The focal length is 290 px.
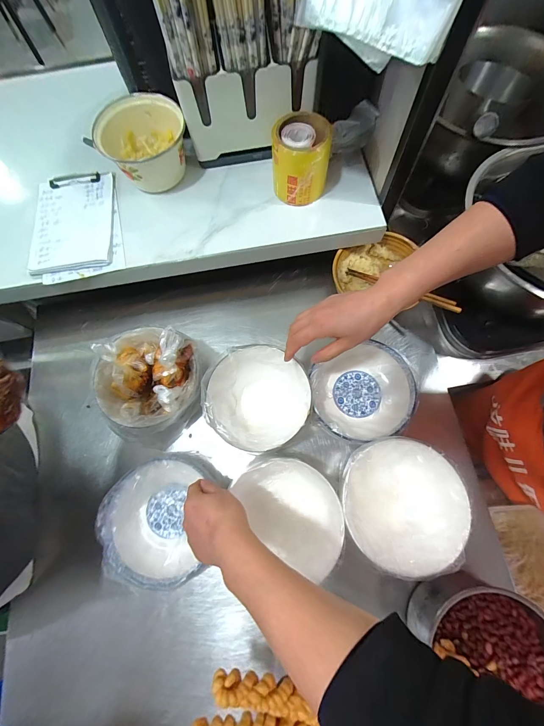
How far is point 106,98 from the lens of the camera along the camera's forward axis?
1.979ft

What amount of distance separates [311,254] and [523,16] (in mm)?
738

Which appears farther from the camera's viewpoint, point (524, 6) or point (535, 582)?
point (524, 6)

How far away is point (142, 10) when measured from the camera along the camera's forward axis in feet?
1.632

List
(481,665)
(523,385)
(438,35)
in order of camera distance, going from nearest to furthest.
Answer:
1. (438,35)
2. (481,665)
3. (523,385)

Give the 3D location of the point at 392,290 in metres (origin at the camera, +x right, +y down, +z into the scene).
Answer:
(0.151, -0.091, 0.369)

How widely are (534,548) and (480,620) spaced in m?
0.236

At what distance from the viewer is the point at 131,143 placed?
1.905ft

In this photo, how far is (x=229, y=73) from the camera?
45.5 cm

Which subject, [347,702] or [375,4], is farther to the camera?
[375,4]

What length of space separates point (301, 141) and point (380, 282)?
27.9 cm

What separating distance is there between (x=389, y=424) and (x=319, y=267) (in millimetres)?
339

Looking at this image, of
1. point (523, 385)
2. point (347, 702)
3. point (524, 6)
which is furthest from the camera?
point (524, 6)

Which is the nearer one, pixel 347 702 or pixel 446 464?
pixel 347 702

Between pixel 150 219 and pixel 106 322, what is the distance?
236 millimetres

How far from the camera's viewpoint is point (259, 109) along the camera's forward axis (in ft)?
1.645

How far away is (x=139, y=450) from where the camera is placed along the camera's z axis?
22.72 inches

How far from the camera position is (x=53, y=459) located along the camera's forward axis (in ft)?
1.755

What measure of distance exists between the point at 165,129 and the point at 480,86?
0.659 m

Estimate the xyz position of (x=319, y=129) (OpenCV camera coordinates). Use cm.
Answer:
(7.8, -38.5, 48.3)

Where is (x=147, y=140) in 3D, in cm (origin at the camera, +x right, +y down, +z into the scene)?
(-25.1, -44.8, 59.1)

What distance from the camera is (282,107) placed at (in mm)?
502

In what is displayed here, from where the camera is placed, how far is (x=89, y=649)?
46.3 centimetres
